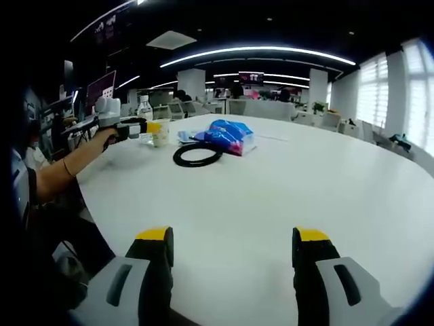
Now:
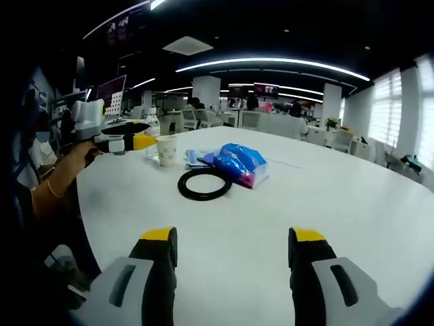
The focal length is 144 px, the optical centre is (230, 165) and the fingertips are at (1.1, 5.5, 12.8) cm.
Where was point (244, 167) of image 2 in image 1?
[233, 137]
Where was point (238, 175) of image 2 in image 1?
[227, 145]
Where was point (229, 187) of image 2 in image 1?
[220, 156]
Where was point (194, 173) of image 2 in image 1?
[187, 148]
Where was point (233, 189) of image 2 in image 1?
[224, 157]
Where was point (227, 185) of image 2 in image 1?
[218, 154]
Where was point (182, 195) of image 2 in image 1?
[177, 164]
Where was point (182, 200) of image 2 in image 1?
[177, 169]
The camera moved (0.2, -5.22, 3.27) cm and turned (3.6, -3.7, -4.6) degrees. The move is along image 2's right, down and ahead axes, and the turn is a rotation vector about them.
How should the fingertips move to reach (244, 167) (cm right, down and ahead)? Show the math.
Match in image 1: (233, 137)
Lens distortion: small
Corrected for the turn = (233, 137) rotated by (-3.6, 3.7, 4.6) degrees = (244, 147)
Shift in y = 147 − 167 = -20 px
Pixels from centre = 147 − 165 = -18 px
Depth = (focal length × move down − pixels from centre × move ahead) / shift = (144 × (-5.22) − (-18) × 3.27) / (-20) = (-751.68 − (-58.86)) / (-20) = -692.82 / (-20) = 34.6 cm
Right of the camera = (x − centre x) × depth / focal length = (244 − 230) × 34.6 / 144 = 3.4 cm
Down from the camera = (y − centre y) × depth / focal length = (167 − 165) × 34.6 / 144 = 0.5 cm
From the fingertips = (right, down, depth) − fingertips = (3.4, 0.5, 34.6) − (1.1, 5.5, 12.8) = (2.3, -5.0, 21.8) cm
If I closed now, would that point be between the fingertips? no
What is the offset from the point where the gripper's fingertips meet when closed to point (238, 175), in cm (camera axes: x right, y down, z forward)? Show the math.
Match in image 1: (227, 145)
Lens distortion: small
Corrected for the turn = (227, 145) rotated by (-3.6, 3.7, 4.6) degrees = (238, 154)
Shift in y = 154 − 175 = -21 px
Pixels from centre = 154 − 165 = -11 px
Depth = (focal length × move down − pixels from centre × move ahead) / shift = (144 × (-5.22) − (-11) × 3.27) / (-21) = (-751.68 − (-35.97)) / (-21) = -715.71 / (-21) = 34.1 cm
Right of the camera = (x − centre x) × depth / focal length = (238 − 230) × 34.1 / 144 = 1.9 cm
Down from the camera = (y − centre y) × depth / focal length = (175 − 165) × 34.1 / 144 = 2.4 cm
From the fingertips = (right, down, depth) − fingertips = (1.9, 2.4, 34.1) − (1.1, 5.5, 12.8) = (0.8, -3.1, 21.3) cm
If I closed now, would that point be between the fingertips? no
